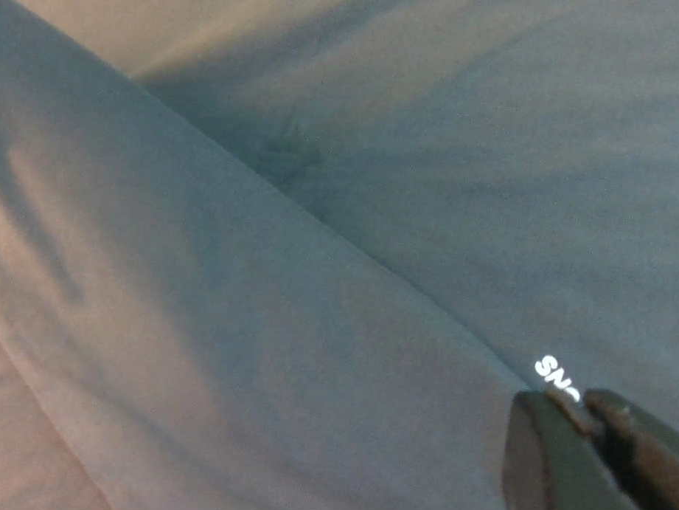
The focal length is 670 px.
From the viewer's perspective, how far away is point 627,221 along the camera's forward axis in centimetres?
32.8

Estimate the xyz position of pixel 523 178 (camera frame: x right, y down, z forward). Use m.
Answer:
(0.093, -0.039, 0.344)

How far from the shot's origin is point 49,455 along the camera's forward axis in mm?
328

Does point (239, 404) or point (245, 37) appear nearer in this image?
point (239, 404)

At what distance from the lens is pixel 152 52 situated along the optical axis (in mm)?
409

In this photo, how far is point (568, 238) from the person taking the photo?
12.95 inches

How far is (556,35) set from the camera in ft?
1.219

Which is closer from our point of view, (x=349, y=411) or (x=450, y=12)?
(x=349, y=411)

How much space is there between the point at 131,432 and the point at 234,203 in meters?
0.127

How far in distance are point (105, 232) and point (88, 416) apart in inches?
3.73

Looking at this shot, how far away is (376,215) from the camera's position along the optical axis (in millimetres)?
348

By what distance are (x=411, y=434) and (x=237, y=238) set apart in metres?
0.131

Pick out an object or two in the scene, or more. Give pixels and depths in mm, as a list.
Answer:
- sleeve (163, 283): 342 mm

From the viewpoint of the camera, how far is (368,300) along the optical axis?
0.329 metres

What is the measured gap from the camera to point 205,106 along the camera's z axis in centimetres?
38.9

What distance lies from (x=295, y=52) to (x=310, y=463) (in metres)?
0.231

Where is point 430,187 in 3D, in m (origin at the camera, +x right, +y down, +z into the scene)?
(0.047, -0.035, 0.350)

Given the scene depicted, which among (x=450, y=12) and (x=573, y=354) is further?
(x=450, y=12)
